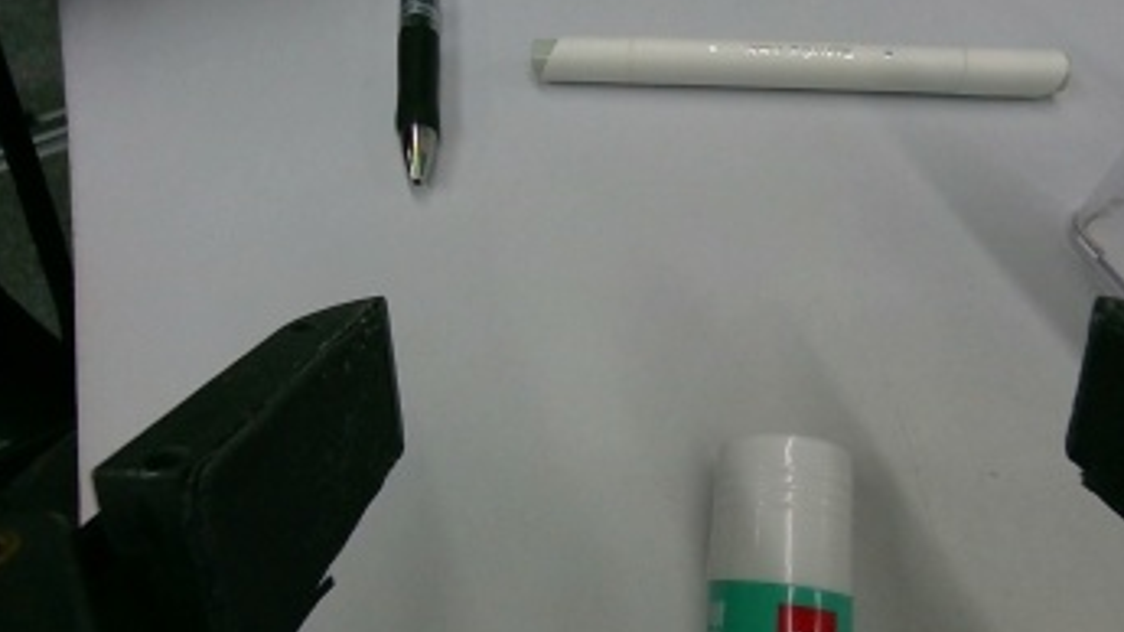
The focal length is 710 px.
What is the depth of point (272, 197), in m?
0.192
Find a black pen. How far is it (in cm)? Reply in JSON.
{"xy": [421, 89], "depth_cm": 19.8}
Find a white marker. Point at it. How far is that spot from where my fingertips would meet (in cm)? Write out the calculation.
Where the fingertips would meet: pixel (722, 314), depth: about 11.2 cm
White marker: pixel (575, 60), depth: about 19.8 cm
Forward = object depth - fingertip depth = 19.8 - 11.2 = 8.6 cm
Right of the fingertips: about -3.4 cm
Down from the fingertips: about -6.6 cm
Distance = sqrt(forward^2 + right^2 + down^2) = sqrt(8.6^2 + (-3.4)^2 + (-6.6)^2) = 11.4 cm
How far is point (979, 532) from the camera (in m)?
0.141
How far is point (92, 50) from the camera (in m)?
0.226
